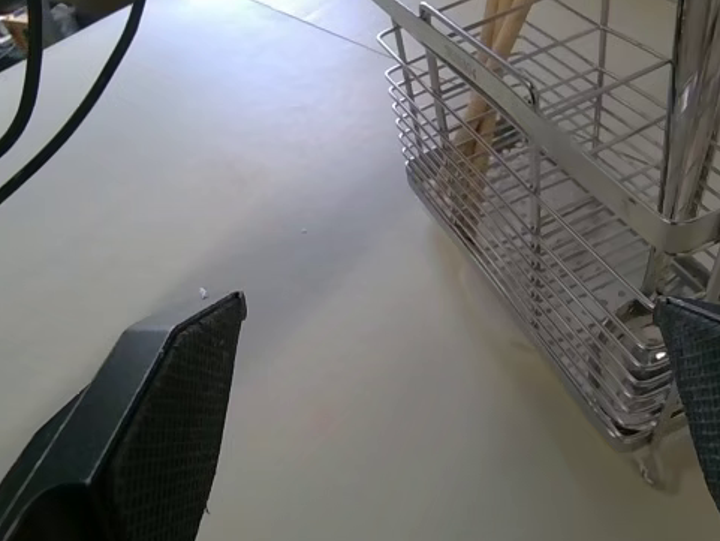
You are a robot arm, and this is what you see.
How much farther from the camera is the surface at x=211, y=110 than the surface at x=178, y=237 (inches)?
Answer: Roughly 4.0 in.
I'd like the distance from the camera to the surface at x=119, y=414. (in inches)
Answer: About 2.4 in from the camera.
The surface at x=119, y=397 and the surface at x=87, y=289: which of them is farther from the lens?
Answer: The surface at x=87, y=289 is the more distant one.
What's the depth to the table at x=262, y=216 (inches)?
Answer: Somewhere near 15.6 in.
